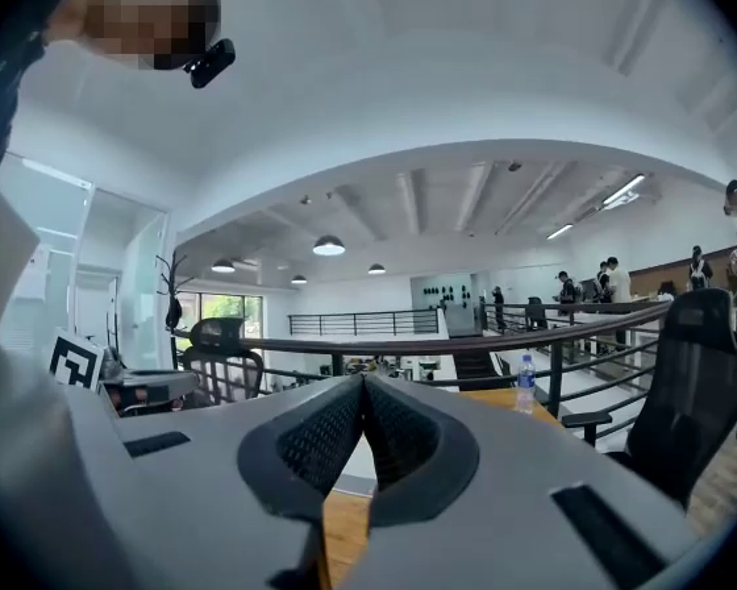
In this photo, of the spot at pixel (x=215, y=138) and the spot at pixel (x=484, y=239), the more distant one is the spot at pixel (x=484, y=239).
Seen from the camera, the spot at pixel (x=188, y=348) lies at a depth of 0.82 m.
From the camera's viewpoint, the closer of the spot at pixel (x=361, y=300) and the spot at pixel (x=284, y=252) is the spot at pixel (x=284, y=252).
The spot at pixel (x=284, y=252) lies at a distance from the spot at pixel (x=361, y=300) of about 3.14 m.
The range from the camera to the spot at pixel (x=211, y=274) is 4.48 m.
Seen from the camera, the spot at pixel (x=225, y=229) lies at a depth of 4.53 m.
